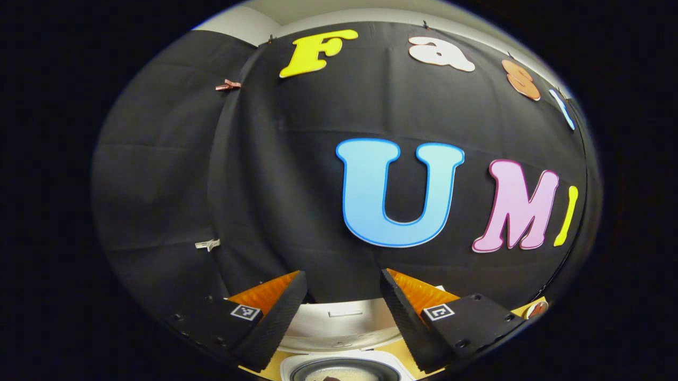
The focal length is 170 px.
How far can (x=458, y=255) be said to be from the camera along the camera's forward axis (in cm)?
34.4

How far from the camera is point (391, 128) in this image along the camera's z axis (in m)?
0.401

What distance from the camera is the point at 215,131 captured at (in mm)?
503

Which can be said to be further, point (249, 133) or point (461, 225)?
point (249, 133)

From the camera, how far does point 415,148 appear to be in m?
0.387

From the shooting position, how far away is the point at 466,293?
1.038ft

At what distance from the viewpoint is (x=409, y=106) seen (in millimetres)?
377

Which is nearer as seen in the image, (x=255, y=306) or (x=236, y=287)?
(x=255, y=306)

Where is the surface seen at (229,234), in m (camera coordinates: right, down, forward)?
(-0.410, 0.184, 0.527)

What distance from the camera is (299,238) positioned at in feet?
1.546

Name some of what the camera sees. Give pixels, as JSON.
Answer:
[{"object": "lid", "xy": [345, 324]}, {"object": "inner pot", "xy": [345, 370]}]

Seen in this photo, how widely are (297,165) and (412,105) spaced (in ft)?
1.235

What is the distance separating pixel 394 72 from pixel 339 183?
0.415m

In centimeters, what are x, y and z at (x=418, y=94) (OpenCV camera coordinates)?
(21.7, -30.1, 36.2)

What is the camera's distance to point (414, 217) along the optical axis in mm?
392

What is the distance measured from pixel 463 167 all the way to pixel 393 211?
0.227 metres

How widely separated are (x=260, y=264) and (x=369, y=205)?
0.455m
